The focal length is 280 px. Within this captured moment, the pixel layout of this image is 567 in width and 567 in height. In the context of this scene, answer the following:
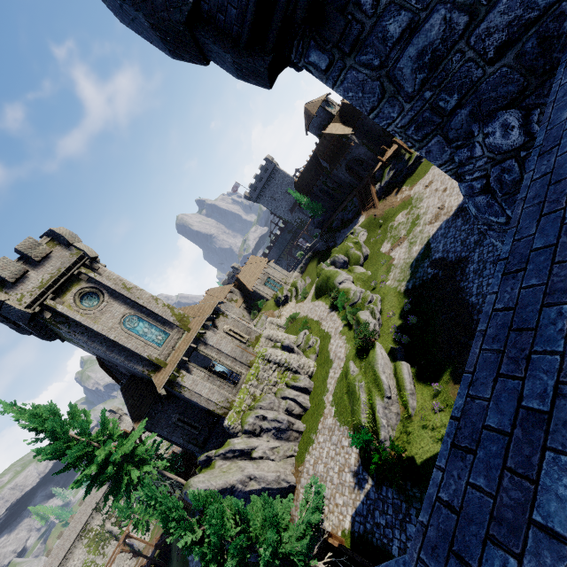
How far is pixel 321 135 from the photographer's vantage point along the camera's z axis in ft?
150

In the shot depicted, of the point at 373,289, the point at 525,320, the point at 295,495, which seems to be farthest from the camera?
the point at 373,289

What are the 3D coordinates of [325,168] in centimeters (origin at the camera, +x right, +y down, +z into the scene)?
(684, -1865, 4609)

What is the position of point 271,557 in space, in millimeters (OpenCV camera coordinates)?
(-458, 10495, 10852)

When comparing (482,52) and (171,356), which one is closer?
(482,52)

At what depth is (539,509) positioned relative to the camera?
1495mm

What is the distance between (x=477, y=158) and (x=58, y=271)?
2722cm

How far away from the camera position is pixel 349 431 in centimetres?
1708

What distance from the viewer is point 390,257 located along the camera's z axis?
98.2 ft

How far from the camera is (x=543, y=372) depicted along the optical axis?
183 centimetres

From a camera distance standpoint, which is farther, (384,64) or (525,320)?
(384,64)

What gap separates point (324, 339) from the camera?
2766cm

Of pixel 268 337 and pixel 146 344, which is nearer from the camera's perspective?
pixel 146 344

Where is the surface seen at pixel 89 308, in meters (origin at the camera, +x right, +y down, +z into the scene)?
(-15.34, 2.00, 22.47)

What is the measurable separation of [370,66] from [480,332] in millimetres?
4496

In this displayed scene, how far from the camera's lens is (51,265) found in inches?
874

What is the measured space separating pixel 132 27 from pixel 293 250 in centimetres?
7204

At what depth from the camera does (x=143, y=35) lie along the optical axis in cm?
537

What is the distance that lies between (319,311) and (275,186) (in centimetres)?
4761

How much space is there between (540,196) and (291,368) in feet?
79.7

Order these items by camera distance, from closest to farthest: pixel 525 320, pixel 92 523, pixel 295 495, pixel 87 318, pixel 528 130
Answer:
1. pixel 525 320
2. pixel 528 130
3. pixel 295 495
4. pixel 87 318
5. pixel 92 523

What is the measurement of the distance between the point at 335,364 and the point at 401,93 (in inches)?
830

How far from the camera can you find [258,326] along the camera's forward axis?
37719 millimetres
